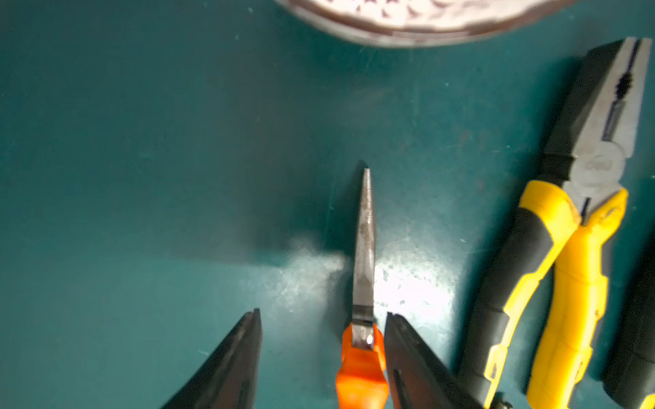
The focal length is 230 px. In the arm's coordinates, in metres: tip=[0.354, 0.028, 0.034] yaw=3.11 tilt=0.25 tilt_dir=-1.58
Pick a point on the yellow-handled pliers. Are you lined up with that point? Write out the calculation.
Yellow-handled pliers: pixel (571, 208)
Going straight down, the gripper lands at: (324, 287)
Offset right in the image ≈ 0.101 m
Offset up in the image ≈ 0.046 m
Image right, in the arm's axes = (cos(yaw), sin(yaw)) = (cos(3.11), sin(3.11)) = (-1.000, 0.032)
Image up, in the arm's axes = (-sin(yaw), cos(yaw)) = (-0.032, -1.000)
Move = offset right × image right + offset up × image up = 0.101 × (-1.000, 0.032) + 0.046 × (-0.032, -1.000) = (-0.102, -0.043) m
Goal = tip + move = (0.354, 0.028) + (-0.102, -0.043) = (0.252, -0.015) m
Length of the move = √((-0.102)² + (-0.043)²) = 0.111 m
Lined up (within 0.02 m)? 0.111 ≥ 0.02, so no
